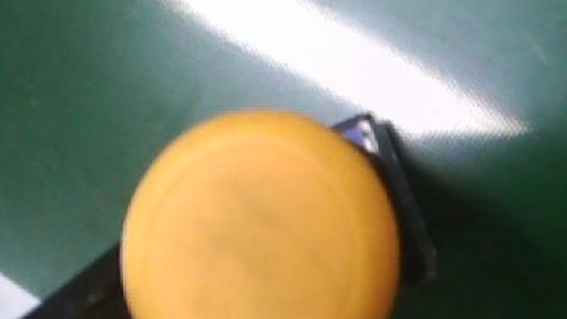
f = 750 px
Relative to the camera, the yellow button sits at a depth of 8.5cm.
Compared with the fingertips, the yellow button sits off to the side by 1.6cm left.
